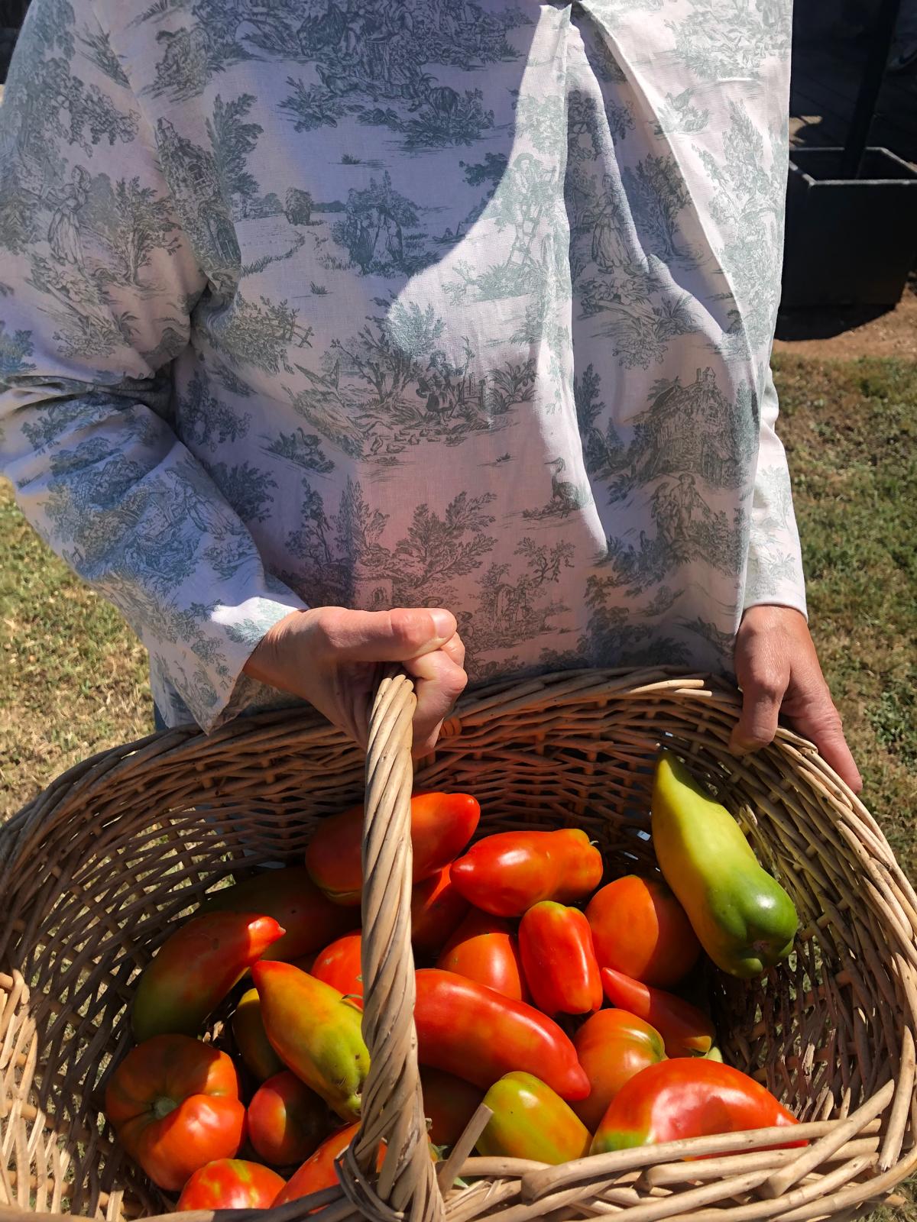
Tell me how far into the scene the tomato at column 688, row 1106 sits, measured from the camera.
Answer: It's roughly 73.0 centimetres from the lens.
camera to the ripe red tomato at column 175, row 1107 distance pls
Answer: 78.0 centimetres from the camera.
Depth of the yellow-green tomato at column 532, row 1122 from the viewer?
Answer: Its depth is about 73.1 centimetres.
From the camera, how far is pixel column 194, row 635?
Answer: Estimated at 76.4 centimetres.
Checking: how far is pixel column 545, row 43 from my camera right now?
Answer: 73.5 centimetres from the camera.
